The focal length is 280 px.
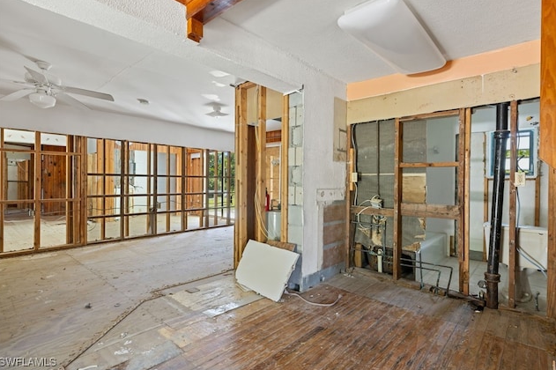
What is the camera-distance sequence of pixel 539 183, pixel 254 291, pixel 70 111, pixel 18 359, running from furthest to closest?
1. pixel 70 111
2. pixel 539 183
3. pixel 254 291
4. pixel 18 359

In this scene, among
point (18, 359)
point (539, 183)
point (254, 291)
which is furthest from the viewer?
point (539, 183)

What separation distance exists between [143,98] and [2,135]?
241cm

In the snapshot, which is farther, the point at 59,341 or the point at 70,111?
the point at 70,111

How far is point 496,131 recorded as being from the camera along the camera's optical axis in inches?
109

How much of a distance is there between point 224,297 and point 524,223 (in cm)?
413

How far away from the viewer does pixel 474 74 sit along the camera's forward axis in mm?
2883

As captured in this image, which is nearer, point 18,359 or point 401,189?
point 18,359

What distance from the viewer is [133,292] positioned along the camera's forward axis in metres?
3.16

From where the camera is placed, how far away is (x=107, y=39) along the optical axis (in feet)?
8.95

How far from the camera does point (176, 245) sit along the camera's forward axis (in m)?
5.56

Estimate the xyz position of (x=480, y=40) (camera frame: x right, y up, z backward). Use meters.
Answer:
(1.88, 1.34, -2.59)

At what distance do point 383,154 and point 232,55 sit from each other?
7.45 ft

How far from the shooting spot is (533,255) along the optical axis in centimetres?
273

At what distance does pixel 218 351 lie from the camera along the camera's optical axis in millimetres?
2056

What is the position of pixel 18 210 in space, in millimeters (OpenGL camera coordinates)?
(-9310, -901, -9944)

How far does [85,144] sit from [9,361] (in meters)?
4.49

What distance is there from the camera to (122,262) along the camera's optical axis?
437cm

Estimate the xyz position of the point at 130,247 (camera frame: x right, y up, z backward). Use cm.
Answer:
(-285, -121, -539)

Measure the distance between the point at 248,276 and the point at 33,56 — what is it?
3518mm

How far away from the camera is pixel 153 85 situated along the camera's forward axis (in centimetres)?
410

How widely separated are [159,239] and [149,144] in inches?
85.1

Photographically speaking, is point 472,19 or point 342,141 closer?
point 472,19
